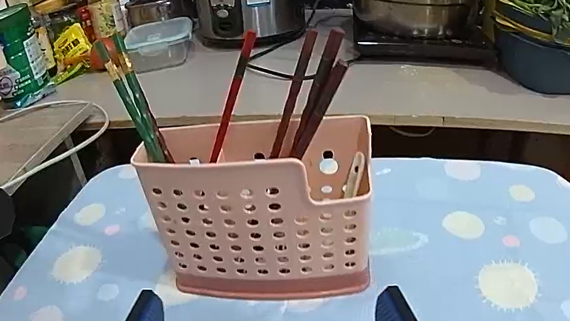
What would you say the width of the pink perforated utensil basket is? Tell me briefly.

17.9 cm

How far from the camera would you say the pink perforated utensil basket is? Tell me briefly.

Close to 33.2 cm.

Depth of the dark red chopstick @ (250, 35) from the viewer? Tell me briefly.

Maybe 31.1 cm.

